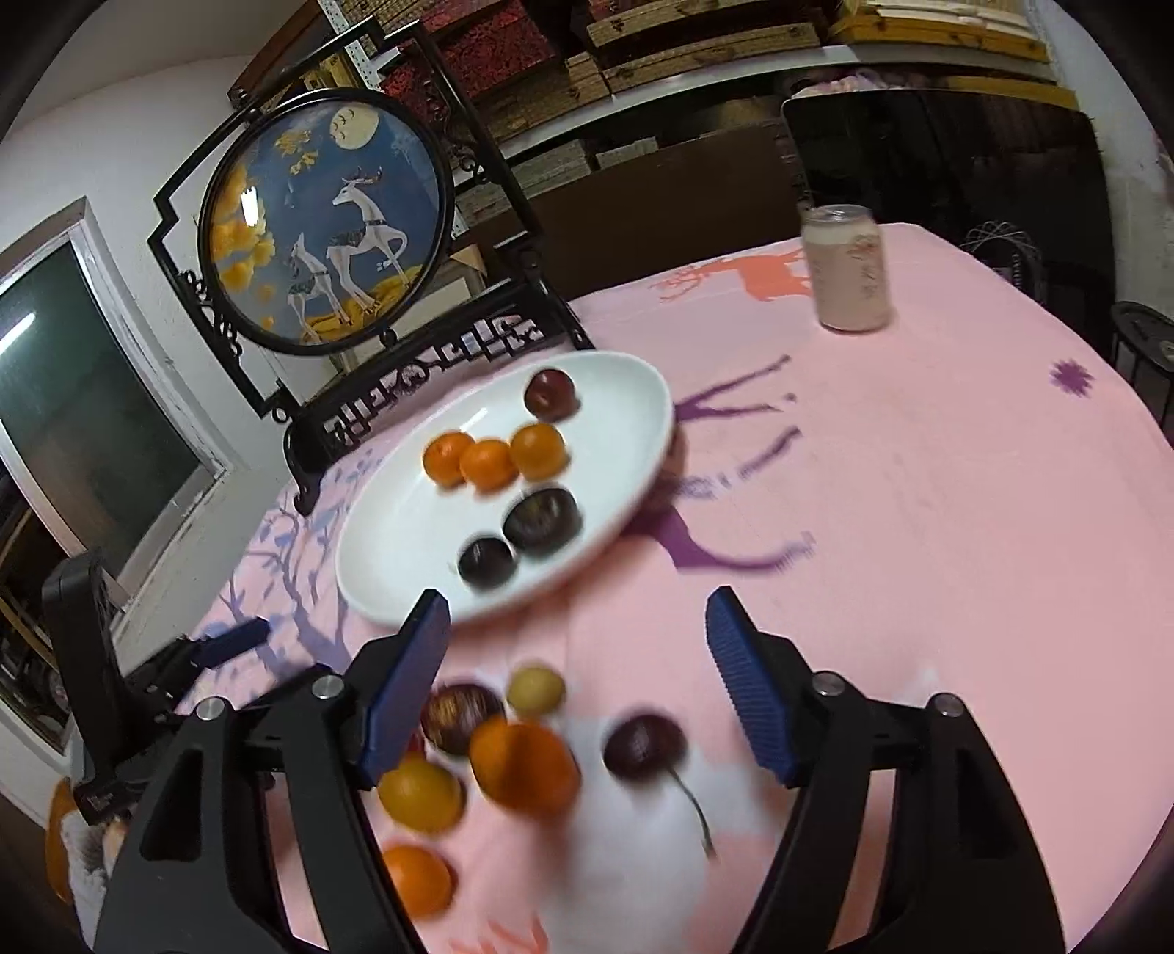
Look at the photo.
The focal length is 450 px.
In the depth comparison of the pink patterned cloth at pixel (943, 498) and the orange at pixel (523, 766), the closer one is the orange.
